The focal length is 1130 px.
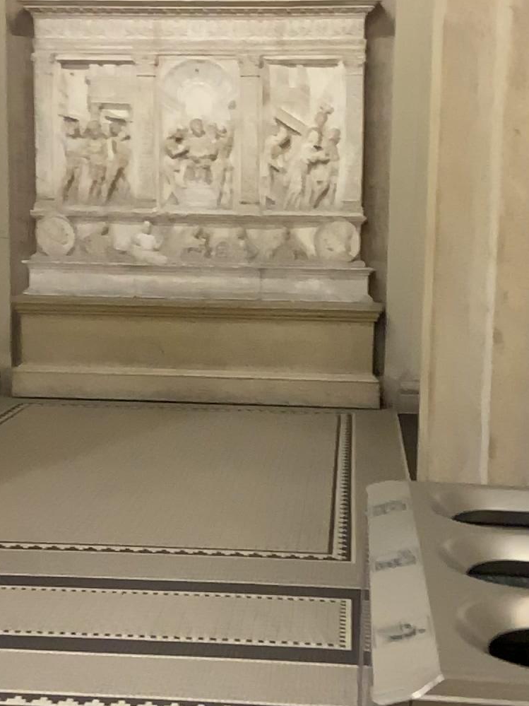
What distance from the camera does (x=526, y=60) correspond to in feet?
11.1

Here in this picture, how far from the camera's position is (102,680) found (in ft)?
11.7

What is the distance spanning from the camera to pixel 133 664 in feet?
12.1

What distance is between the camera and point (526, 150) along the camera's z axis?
3.41 m

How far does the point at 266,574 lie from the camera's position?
4.49m

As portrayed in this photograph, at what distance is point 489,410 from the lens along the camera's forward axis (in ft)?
11.8

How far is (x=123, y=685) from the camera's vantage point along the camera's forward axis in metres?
3.53

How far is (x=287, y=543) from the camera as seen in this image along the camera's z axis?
480 centimetres
